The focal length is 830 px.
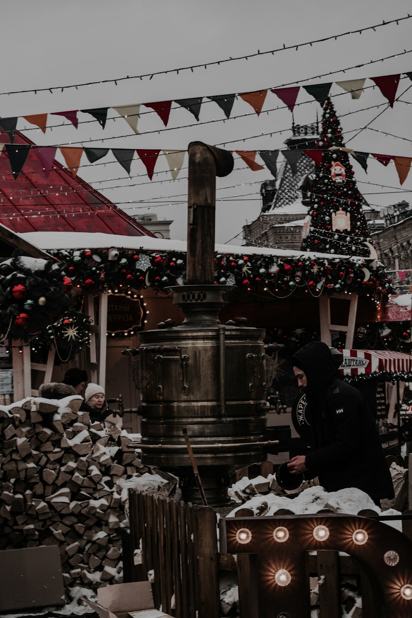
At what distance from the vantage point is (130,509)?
20.1 ft

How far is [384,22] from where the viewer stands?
869 cm

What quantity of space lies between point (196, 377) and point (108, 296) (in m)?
9.99

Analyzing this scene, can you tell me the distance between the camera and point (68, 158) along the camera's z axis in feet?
36.3

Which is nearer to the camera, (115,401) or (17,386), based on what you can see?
(115,401)

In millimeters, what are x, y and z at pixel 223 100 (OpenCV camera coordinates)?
(209, -2547, 10094)

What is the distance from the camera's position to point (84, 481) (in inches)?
306

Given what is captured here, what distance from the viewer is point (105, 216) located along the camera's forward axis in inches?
714

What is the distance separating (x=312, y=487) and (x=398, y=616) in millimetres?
1626

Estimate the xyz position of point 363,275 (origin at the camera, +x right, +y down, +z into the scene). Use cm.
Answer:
(279, -59, 1468)

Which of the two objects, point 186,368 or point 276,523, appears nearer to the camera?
point 276,523

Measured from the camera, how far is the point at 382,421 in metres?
13.2

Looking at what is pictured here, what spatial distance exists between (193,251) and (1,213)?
10345 millimetres

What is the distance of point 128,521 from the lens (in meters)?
7.23

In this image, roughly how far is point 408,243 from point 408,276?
65.7 ft

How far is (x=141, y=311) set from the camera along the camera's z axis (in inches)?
622

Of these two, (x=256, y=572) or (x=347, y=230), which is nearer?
(x=256, y=572)

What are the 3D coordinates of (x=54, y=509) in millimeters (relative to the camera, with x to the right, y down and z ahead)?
(-1404, 1858, 7668)

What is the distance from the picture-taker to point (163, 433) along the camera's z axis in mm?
6020

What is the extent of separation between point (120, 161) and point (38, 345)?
278 centimetres

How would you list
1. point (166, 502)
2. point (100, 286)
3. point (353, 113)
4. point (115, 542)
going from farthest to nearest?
point (100, 286), point (353, 113), point (115, 542), point (166, 502)

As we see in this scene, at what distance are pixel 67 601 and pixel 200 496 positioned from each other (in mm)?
1922

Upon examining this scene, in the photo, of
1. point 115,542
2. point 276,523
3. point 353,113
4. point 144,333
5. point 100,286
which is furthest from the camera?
point 100,286
